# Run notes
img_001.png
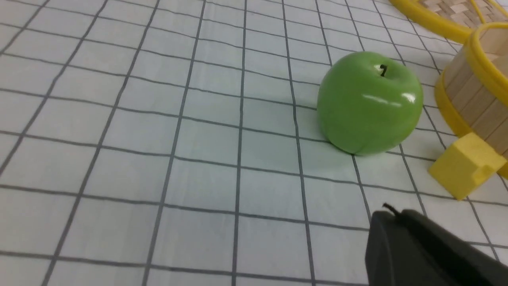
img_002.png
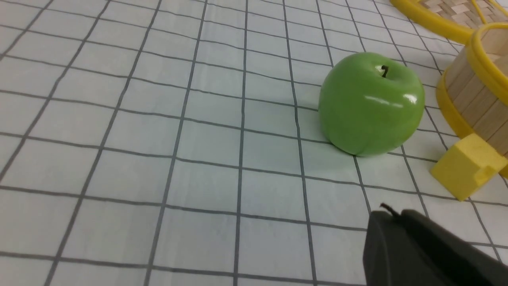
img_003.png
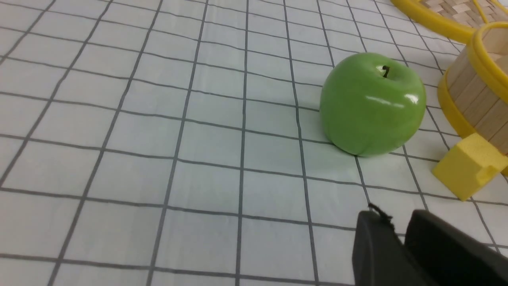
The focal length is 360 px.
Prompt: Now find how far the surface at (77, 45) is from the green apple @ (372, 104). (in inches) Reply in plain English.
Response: The distance of the green apple @ (372, 104) from the surface at (77, 45) is about 9.9 inches.

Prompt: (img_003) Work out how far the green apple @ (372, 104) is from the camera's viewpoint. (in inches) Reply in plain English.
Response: The green apple @ (372, 104) sits 10.0 inches from the camera.

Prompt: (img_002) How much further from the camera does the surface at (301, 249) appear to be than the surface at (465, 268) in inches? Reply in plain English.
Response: Seen from the camera, the surface at (301, 249) lies further off than the surface at (465, 268) by about 5.6 inches.

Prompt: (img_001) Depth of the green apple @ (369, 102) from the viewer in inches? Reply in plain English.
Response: In camera coordinates, the green apple @ (369, 102) has a depth of 10.0 inches.

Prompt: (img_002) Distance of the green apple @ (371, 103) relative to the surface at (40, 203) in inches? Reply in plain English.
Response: A straight line from the surface at (40, 203) to the green apple @ (371, 103) would be 8.7 inches long.

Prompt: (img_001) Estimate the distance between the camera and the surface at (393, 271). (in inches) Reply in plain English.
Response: In camera coordinates, the surface at (393, 271) has a depth of 3.3 inches.

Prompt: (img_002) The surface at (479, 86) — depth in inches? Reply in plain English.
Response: Looking through the camera, the surface at (479, 86) is about 13.0 inches away.

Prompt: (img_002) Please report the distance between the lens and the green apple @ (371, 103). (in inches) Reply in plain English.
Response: Looking through the camera, the green apple @ (371, 103) is about 10.0 inches away.

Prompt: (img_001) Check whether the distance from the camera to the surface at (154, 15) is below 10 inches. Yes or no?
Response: No

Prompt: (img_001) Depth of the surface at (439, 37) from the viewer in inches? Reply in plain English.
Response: Relative to the camera, the surface at (439, 37) sits at a depth of 19.7 inches.

